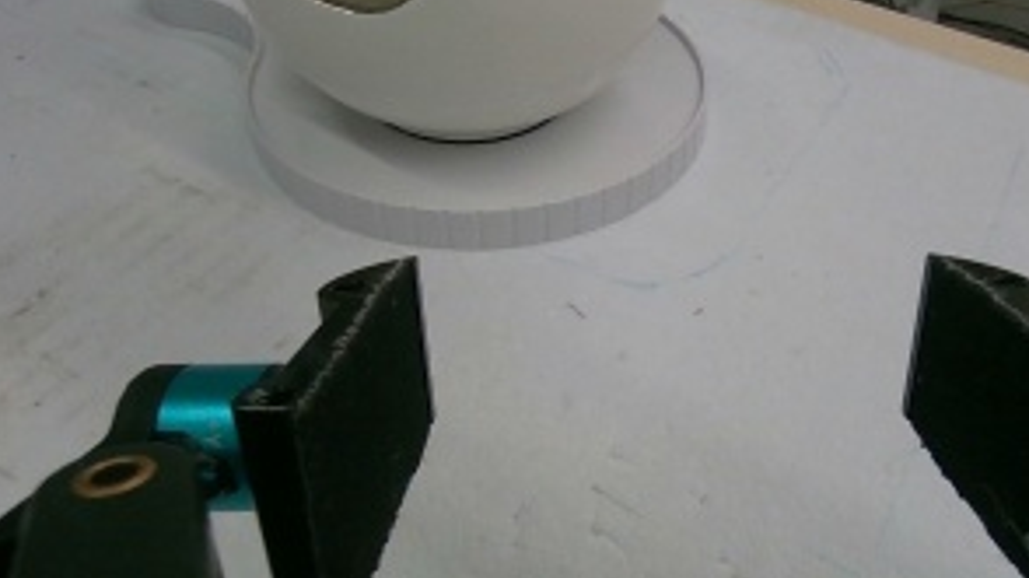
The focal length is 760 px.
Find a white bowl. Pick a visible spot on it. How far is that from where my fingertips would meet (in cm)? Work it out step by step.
Where the fingertips would meet: at (668, 394), depth ~ 11.2 cm
White bowl: at (463, 29), depth ~ 19.4 cm
Ahead = object depth - fingertip depth = 19.4 - 11.2 = 8.2 cm
Right of the fingertips ~ -4.6 cm
Down from the fingertips ~ -8.8 cm
Total distance = sqrt(ahead**2 + right**2 + down**2) = sqrt(8.2**2 + (-4.6)**2 + (-8.8)**2) = 12.9 cm
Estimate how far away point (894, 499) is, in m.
0.18
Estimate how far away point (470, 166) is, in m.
0.24
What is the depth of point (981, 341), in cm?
9.6
